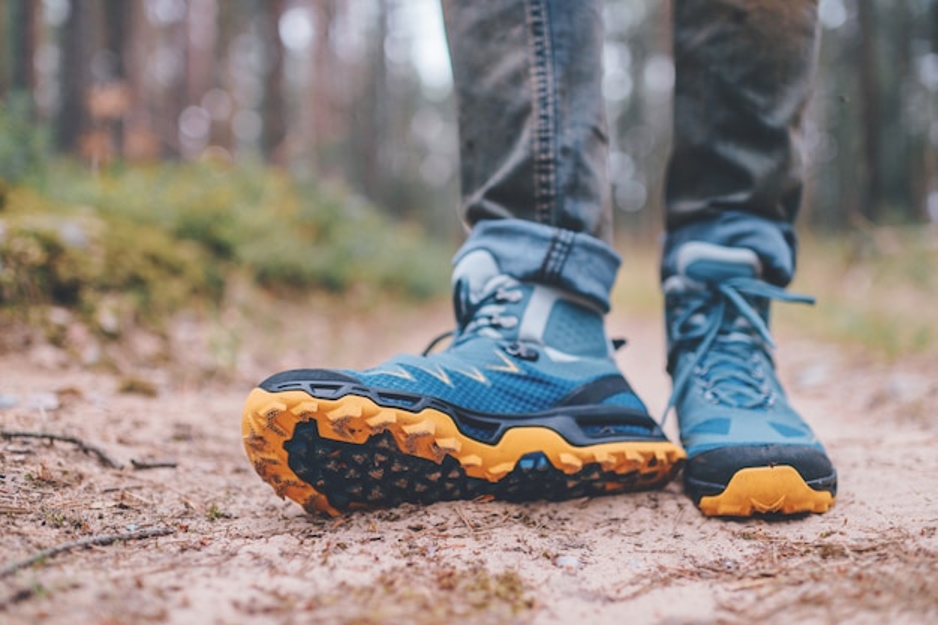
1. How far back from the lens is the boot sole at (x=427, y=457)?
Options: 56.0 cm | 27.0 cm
56.0 cm
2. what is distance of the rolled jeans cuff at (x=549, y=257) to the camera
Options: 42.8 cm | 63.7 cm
63.7 cm
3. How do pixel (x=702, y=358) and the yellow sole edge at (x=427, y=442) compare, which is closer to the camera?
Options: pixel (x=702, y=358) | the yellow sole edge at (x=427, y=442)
the yellow sole edge at (x=427, y=442)
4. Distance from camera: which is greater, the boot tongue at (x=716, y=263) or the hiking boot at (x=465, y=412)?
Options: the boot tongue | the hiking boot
the boot tongue
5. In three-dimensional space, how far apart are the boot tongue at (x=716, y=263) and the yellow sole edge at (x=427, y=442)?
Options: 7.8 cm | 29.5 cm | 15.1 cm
29.5 cm
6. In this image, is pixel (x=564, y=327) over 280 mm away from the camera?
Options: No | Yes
Yes
